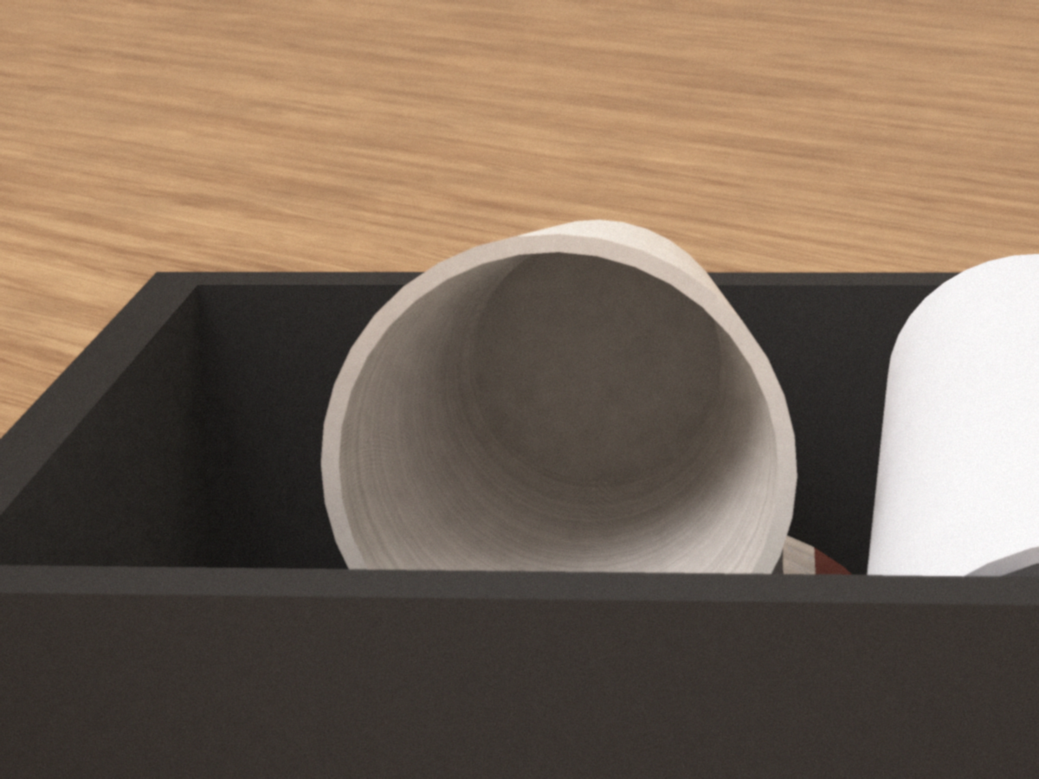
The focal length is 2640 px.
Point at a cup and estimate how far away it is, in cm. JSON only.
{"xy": [560, 417], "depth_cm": 53.0}
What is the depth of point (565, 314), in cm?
52.5
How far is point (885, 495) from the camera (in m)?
0.451
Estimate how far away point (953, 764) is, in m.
0.384
